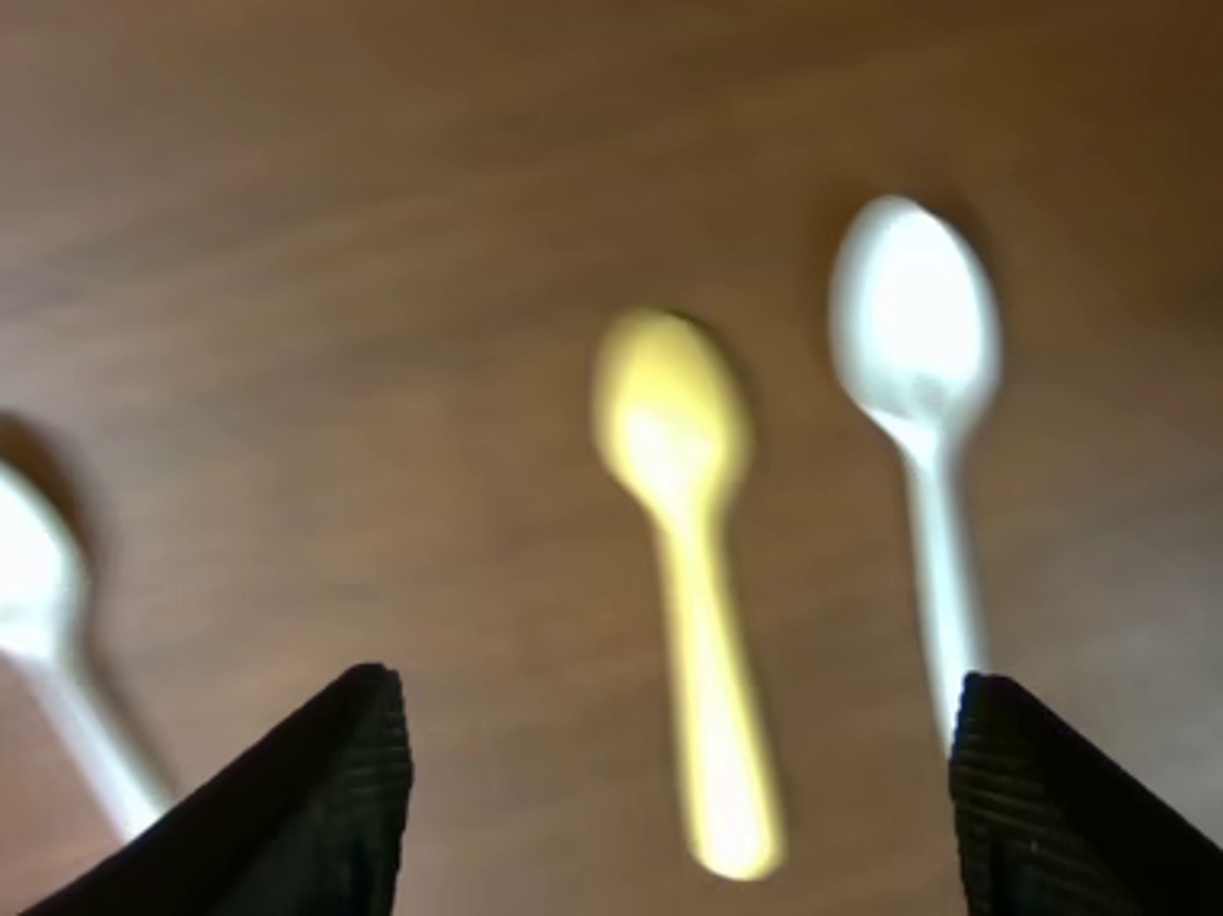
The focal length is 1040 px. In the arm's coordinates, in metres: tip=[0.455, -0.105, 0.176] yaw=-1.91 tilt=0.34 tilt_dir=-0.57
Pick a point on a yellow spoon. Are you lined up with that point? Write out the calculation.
Yellow spoon: pixel (668, 403)
Where the gripper would land: (625, 408)
Gap right in the picture ≈ 0.011 m
Gap up in the picture ≈ 0.001 m
Picture right, in the arm's axes = (cos(yaw), sin(yaw)) = (cos(-1.91), sin(-1.91)) = (-0.333, -0.943)
Picture up, in the arm's axes = (-sin(yaw), cos(yaw)) = (0.943, -0.333)
Move = gap right * picture right + gap up * picture up = 0.011 * (-0.333, -0.943) + 0.001 * (0.943, -0.333) = (-0.003, -0.011) m
Target = tip + move = (0.455, -0.105) + (-0.003, -0.011) = (0.452, -0.116) m
Distance to move = sqrt((-0.003)^2 + (-0.011)^2) = 0.011 m
Lined up (within 0.02 m)? 0.011 < 0.02, so yes
